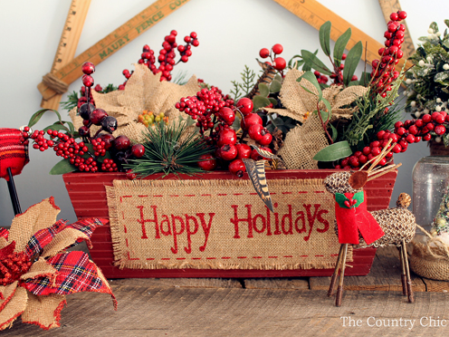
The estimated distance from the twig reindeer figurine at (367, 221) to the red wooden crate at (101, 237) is 294 millimetres.
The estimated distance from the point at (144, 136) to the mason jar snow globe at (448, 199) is 354 millimetres.
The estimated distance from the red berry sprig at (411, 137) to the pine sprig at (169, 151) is 253 millimetres.
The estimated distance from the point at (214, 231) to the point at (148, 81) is 206 millimetres.
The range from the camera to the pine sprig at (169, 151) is 545 millimetres.
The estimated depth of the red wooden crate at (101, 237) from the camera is 564 millimetres.
